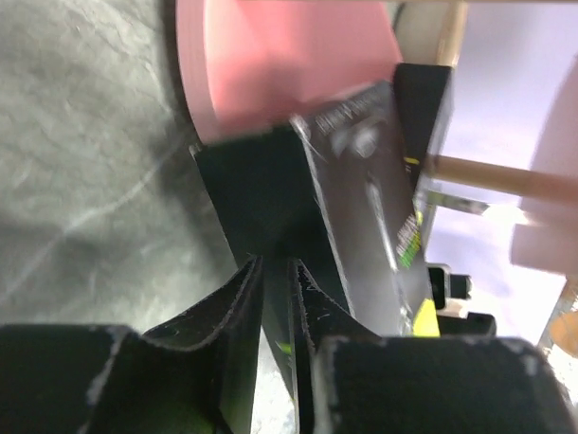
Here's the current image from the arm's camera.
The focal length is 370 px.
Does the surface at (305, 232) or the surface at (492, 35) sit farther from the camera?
The surface at (492, 35).

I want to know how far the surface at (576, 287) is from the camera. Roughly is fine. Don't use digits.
Seven hundred eight millimetres.

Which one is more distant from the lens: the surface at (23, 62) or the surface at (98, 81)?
The surface at (98, 81).

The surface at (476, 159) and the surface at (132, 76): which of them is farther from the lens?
The surface at (476, 159).

